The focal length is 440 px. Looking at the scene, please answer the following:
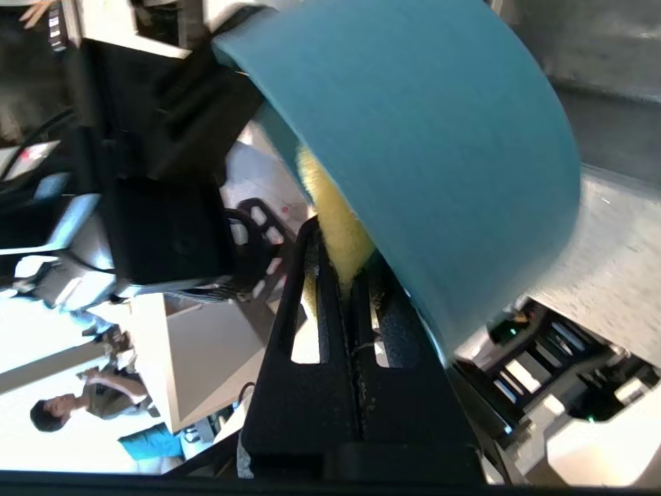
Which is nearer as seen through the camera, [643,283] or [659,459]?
[643,283]

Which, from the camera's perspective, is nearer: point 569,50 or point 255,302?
point 569,50

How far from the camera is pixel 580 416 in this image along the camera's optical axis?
1084mm

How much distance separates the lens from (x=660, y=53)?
427mm

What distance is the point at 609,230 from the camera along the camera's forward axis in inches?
11.71

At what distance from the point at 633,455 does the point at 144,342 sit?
147.7 centimetres

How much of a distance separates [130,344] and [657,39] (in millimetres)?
1872

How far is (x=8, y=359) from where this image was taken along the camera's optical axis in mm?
3948

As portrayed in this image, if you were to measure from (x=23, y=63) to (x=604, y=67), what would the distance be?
1277mm

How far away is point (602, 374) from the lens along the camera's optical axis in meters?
1.06

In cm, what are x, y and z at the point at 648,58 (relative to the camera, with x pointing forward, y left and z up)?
(43.5, -29.6, 17.6)

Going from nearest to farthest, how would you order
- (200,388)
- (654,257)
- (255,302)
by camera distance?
(654,257), (255,302), (200,388)

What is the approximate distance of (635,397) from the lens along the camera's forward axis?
1003 millimetres

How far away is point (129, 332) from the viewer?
1759mm

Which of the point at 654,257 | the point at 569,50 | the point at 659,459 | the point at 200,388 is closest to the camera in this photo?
the point at 654,257

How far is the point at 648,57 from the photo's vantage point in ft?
1.43

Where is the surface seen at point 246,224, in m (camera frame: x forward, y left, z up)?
(0.669, 0.127, 0.035)

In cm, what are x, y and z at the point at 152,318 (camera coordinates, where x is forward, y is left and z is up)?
(145.8, 60.1, -24.0)

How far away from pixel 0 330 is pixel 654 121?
5141 millimetres

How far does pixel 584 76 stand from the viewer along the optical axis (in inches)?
18.64

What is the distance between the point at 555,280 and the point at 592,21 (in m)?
0.29

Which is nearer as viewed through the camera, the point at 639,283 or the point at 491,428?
the point at 639,283

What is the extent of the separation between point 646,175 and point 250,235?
0.48m
